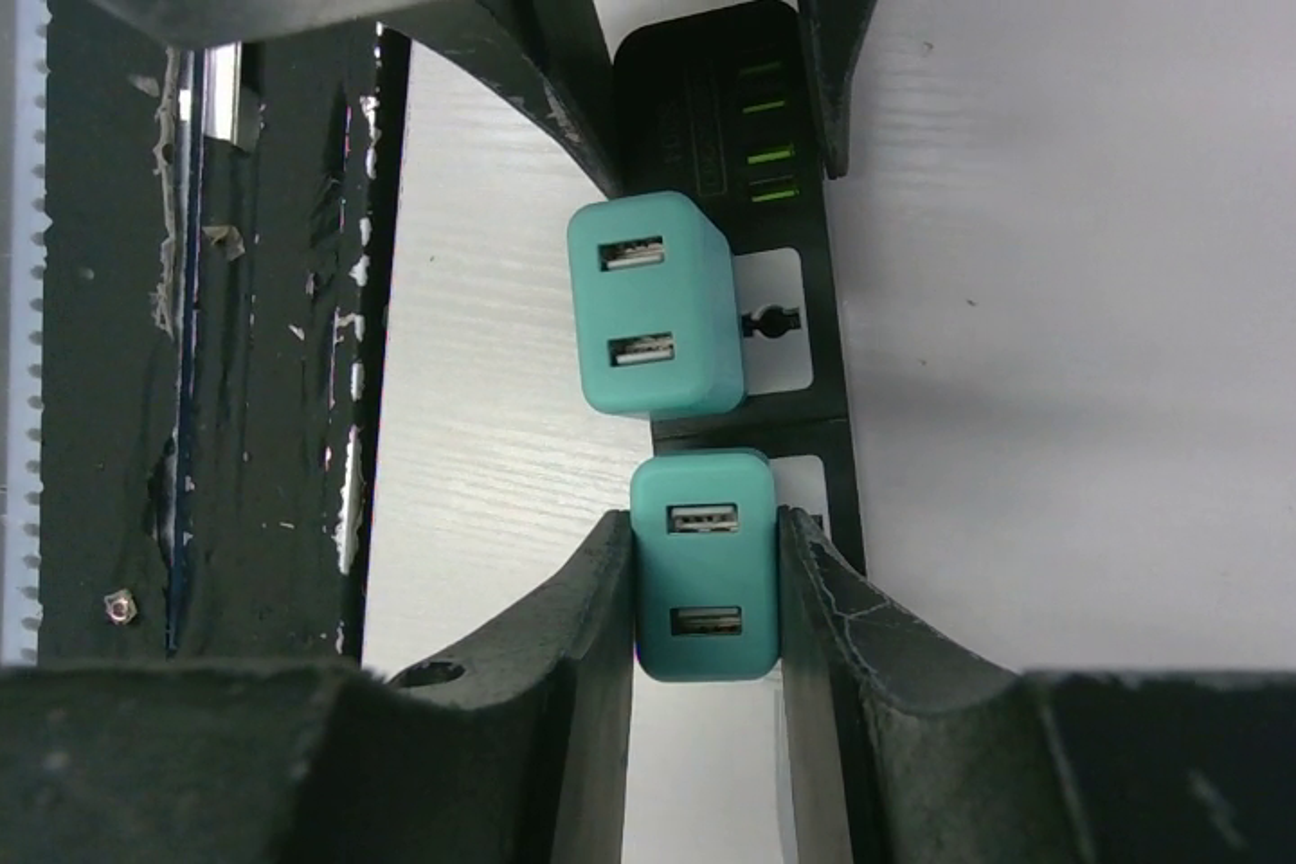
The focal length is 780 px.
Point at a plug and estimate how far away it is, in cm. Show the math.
Location: (701, 494)
Opposite edges: (702, 452), (709, 679)
Apparent size = sqrt((709 - 702)^2 + (679 - 452)^2) = 227 px
Real size: about 3.9 cm
Distance = focal length * real size / apparent size = 780 * 3.9 / 227 = 13.4 cm
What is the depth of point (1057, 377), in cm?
21.1
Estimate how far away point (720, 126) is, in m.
0.19
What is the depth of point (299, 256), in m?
0.24
